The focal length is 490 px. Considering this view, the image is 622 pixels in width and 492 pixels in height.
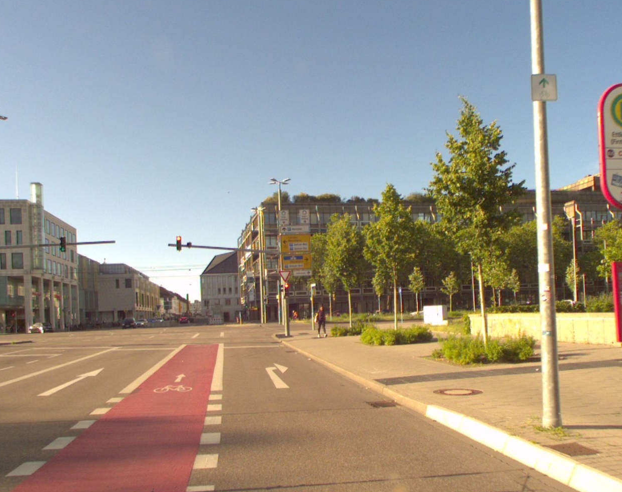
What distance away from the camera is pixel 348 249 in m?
26.5

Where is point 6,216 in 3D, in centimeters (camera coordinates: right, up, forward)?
(-4806, 437, 7508)

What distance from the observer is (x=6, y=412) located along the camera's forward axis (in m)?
7.55

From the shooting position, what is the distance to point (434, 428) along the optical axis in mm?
6146

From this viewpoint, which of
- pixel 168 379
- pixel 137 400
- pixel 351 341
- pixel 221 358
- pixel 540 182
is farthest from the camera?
pixel 351 341

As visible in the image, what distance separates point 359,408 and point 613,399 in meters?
3.61

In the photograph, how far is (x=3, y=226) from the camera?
74.6 m

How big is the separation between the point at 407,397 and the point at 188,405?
370 cm

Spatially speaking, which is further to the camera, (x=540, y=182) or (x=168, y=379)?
(x=168, y=379)

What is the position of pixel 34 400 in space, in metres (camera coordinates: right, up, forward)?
(-5.26, -2.88, 8.64)

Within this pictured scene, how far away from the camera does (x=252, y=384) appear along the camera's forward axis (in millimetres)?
10322

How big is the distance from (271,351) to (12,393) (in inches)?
417

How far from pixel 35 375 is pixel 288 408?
8.69 m

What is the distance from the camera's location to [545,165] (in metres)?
5.71

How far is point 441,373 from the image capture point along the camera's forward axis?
10.3m

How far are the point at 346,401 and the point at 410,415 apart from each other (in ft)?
5.26

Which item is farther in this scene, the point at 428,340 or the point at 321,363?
the point at 428,340

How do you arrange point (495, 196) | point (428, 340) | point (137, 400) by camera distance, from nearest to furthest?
point (137, 400) → point (495, 196) → point (428, 340)

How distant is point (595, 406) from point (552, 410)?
757 millimetres

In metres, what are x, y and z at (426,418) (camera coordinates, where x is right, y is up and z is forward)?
(1.63, -2.43, 6.74)

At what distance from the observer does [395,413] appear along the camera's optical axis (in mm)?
7077

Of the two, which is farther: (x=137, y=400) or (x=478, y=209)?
(x=478, y=209)

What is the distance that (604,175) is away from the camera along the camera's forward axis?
4.90 metres
